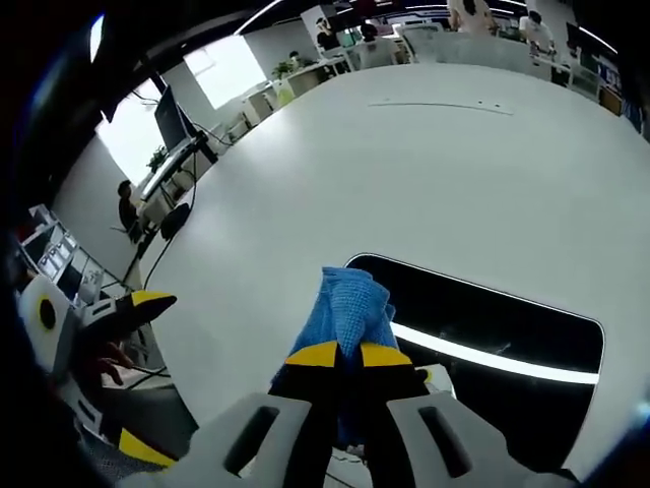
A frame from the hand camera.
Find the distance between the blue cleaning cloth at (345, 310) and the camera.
4.0 inches.
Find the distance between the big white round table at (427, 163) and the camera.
8.5 inches.
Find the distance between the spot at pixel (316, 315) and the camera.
4.7 inches.
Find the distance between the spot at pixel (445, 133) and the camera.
9.4 inches.
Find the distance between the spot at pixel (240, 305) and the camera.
7.5 inches.
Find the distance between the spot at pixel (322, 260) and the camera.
7.3 inches.
